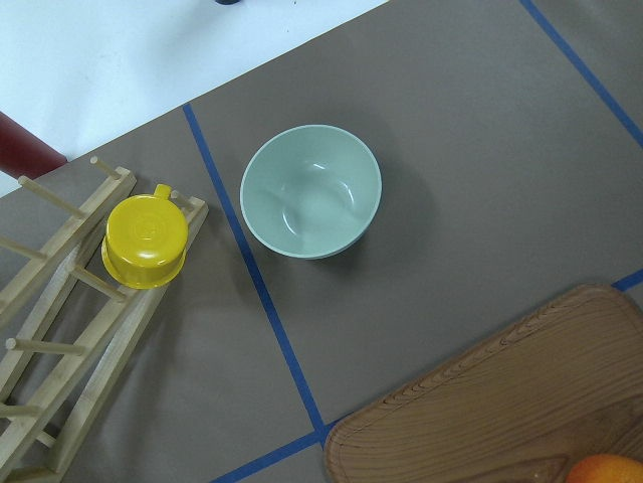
Which of the spot at pixel x=463, y=356 and the spot at pixel x=402, y=58 is at the greater distance from the camera?
The spot at pixel x=402, y=58.
What is the distance between the camera and the spot at pixel x=479, y=17?
529 millimeters.
the camera and the spot at pixel x=562, y=21 less than 220 millimeters apart?
Nope.
Depth to the spot at pixel x=600, y=348, please.
391 millimeters.
What's the camera depth reading for the spot at pixel x=542, y=69?
495 millimeters.
